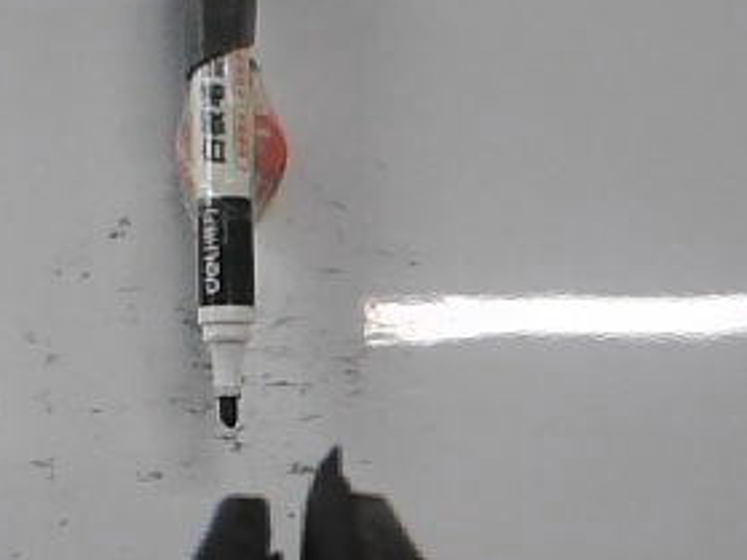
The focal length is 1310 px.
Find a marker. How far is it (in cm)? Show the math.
Location: (228, 137)
Edge pixels: (179, 165), (283, 152)
Size in the image = √((283 − 179)² + (165 − 152)²) = 105 px
Actual size ≈ 2.7 cm
Depth = focal length × actual size ÷ size in the image = 1310 × 2.7 ÷ 105 = 33.7 cm
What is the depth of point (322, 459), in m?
0.352
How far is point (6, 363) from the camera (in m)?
0.352
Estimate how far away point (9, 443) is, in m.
0.350
